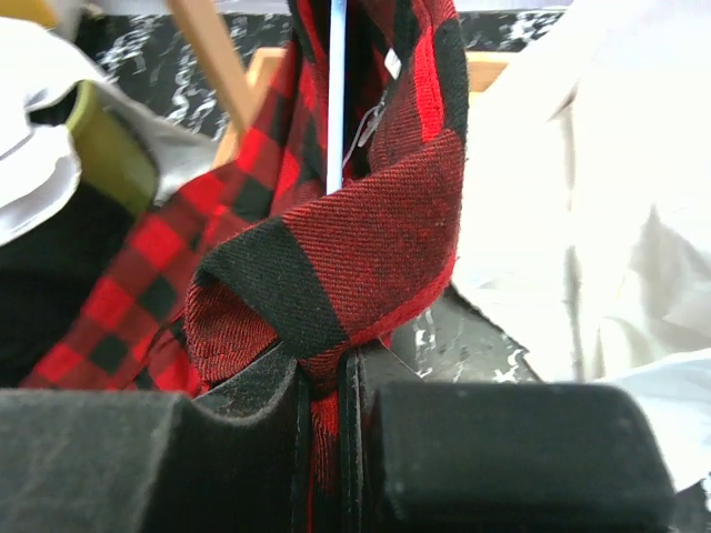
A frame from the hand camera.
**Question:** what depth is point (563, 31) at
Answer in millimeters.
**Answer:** The depth is 461 millimeters.

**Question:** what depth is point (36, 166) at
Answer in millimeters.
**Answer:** The depth is 356 millimeters.

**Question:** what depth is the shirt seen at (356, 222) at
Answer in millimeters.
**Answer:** The depth is 95 millimeters.

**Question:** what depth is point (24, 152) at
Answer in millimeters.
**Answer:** The depth is 371 millimeters.

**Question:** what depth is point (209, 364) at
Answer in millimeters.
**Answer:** The depth is 114 millimeters.

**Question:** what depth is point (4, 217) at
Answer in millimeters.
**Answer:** The depth is 343 millimeters.

